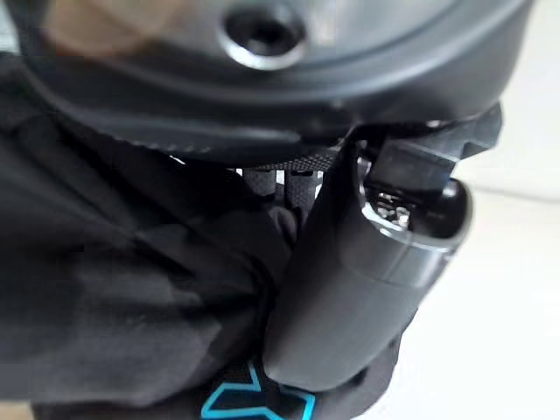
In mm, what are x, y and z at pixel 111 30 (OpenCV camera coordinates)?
(-30, -31, 43)

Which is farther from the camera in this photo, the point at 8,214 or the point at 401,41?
the point at 8,214

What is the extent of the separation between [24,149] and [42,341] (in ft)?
0.208

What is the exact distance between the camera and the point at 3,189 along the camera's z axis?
0.272ft

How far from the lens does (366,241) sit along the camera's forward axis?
61mm

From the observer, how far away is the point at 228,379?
0.314ft

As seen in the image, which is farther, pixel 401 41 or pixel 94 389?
pixel 94 389

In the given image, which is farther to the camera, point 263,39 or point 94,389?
point 94,389

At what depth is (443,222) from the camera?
6.6 cm

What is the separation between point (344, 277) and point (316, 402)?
0.056 meters

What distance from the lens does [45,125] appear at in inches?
3.60

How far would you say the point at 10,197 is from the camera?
0.083 meters

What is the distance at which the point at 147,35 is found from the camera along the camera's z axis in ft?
0.143

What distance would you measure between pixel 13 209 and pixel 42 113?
3.4 cm

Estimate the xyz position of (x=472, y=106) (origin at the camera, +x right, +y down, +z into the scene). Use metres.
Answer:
(0.037, -0.023, 0.054)

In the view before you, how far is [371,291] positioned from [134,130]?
0.222ft

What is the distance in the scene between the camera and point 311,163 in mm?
82

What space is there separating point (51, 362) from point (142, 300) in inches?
1.16

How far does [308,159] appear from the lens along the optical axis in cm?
7.8

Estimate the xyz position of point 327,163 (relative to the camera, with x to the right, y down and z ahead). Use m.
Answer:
(0.011, -0.018, 0.083)
